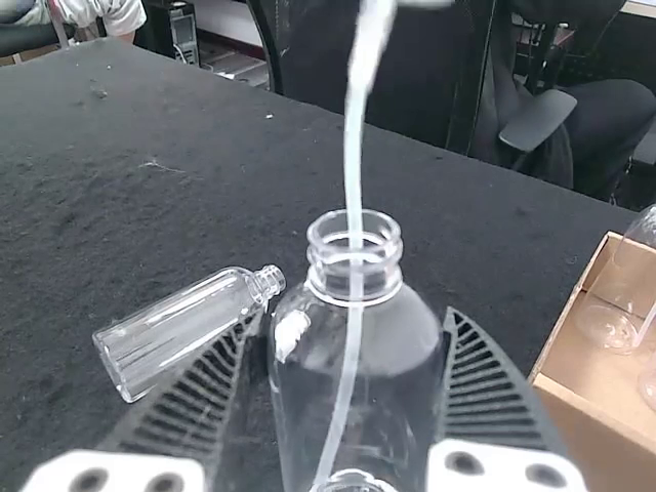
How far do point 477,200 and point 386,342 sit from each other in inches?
12.03

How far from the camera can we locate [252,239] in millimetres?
338

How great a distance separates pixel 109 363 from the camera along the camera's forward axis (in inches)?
9.84

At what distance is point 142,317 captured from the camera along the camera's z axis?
269mm

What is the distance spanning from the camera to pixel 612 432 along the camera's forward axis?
7.65 inches

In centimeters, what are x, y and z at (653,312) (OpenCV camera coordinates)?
(19.3, 4.1, 27.0)

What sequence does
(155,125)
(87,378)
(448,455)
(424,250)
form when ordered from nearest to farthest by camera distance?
(448,455) < (87,378) < (424,250) < (155,125)

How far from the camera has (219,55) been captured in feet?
7.857

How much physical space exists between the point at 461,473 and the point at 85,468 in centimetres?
5.9

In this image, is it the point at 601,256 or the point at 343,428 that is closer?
the point at 343,428

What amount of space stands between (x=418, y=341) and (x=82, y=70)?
556 mm

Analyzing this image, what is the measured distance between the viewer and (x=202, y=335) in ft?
0.877

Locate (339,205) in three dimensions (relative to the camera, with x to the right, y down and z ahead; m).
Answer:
(0.014, -0.029, 0.372)

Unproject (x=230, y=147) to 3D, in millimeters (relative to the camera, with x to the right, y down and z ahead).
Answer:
(-84, -86, 424)

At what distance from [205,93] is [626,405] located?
455 mm

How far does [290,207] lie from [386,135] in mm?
145

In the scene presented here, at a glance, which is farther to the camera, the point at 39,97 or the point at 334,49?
the point at 334,49

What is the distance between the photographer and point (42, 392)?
0.807 feet

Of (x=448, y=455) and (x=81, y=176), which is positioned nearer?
(x=448, y=455)

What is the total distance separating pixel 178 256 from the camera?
1.056 ft

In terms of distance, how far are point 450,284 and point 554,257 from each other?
87 millimetres

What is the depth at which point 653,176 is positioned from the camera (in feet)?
5.000

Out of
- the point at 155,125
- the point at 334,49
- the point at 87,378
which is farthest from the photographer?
the point at 334,49
